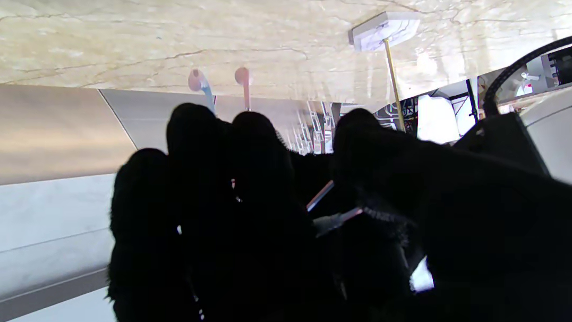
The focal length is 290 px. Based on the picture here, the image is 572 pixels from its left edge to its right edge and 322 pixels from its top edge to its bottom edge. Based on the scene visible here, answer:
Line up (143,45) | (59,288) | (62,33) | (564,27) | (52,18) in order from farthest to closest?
(564,27) → (59,288) → (143,45) → (62,33) → (52,18)

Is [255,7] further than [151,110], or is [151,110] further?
[151,110]

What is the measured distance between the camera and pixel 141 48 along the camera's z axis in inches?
13.79

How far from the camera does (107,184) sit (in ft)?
1.60

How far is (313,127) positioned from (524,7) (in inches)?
22.83

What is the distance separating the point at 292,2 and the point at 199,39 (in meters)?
0.12

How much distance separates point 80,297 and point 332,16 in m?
0.53

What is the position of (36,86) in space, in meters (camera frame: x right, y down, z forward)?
(-0.357, -0.107, 0.427)

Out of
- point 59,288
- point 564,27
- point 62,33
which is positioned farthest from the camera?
point 564,27

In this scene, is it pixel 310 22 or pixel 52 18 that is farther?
pixel 310 22

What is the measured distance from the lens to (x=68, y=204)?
45.0 cm

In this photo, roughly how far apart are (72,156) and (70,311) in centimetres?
22.5

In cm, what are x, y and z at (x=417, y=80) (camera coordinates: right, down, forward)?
(32.0, -19.6, 68.4)

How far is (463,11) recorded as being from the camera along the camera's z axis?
374 millimetres

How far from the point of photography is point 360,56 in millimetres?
479

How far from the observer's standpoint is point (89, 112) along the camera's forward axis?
47.9cm

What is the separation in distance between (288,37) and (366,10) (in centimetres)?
10.2

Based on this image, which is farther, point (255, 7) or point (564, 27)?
point (564, 27)

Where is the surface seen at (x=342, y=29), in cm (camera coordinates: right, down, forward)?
(7.5, -17.4, 37.6)

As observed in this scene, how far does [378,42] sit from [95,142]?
46.7 cm

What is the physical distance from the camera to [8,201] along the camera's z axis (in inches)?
15.99

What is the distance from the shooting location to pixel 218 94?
0.56m
